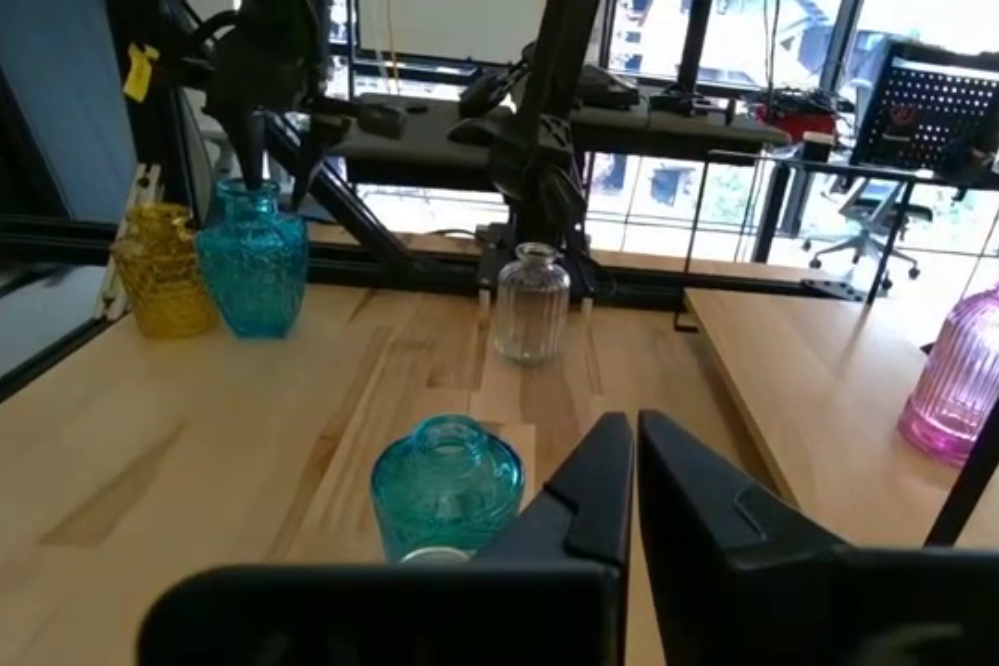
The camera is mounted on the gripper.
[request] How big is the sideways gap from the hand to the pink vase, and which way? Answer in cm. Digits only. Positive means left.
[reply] -24.1
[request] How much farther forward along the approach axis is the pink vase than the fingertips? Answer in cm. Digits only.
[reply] 23.6
